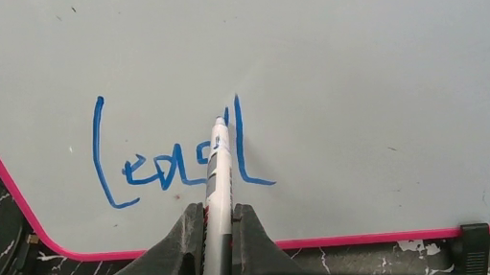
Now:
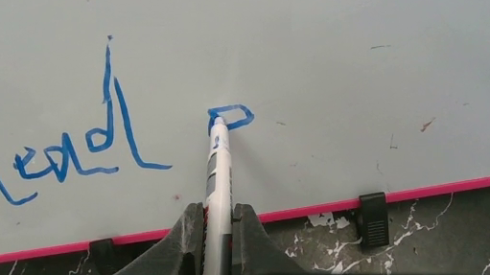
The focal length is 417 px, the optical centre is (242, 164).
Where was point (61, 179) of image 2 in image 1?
[165, 187]
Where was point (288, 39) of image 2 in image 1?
[414, 68]
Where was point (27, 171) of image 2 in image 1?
[134, 177]
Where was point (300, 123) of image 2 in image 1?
[412, 149]
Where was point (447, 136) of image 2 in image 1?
out of view
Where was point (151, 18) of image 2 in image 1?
[282, 41]
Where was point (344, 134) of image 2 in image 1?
[455, 163]
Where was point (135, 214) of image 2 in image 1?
hidden
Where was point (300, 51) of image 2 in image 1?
[425, 80]
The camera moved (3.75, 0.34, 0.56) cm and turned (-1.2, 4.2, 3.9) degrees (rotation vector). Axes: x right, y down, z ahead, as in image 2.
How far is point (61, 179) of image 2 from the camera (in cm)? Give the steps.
In image 1: (165, 187)
Lens distortion: small
With the camera's turn undone = (165, 187) rotated by (1.2, -4.2, -3.9) degrees = (135, 185)
Parallax in x = 135 - 61 = 74 px
Pixels from centre = 135 - 242 = -107 px
Depth = (focal length × move right - pixels from centre × move ahead) / parallax = (417 × 3.75 - (-107) × 0.56) / 74 = (1563.75 - (-59.92)) / 74 = 1623.67 / 74 = 21.9 cm
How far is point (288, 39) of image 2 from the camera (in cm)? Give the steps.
In image 1: (414, 68)
Lens distortion: small
With the camera's turn undone = (414, 68) rotated by (1.2, -4.2, -3.9) degrees = (373, 51)
Parallax in x = 373 - 288 = 85 px
Pixels from centre = 373 - 242 = 131 px
Depth = (focal length × move right - pixels from centre × move ahead) / parallax = (417 × 3.75 - 131 × 0.56) / 85 = (1563.75 - 73.36) / 85 = 1490.39 / 85 = 17.5 cm
